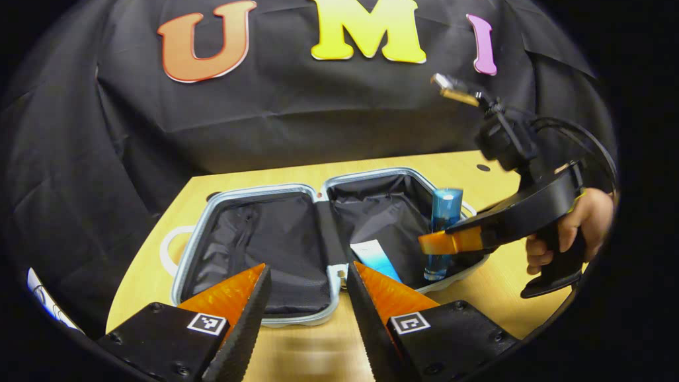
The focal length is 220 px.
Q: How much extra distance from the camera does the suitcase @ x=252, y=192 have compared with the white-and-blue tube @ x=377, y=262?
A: 7.7 cm
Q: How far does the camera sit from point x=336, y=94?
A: 50.5 cm
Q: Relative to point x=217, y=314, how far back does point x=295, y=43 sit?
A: 33.0 cm
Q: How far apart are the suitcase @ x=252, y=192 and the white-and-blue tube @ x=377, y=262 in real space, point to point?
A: 27.9 cm
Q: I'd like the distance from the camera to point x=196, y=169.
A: 54.4 cm
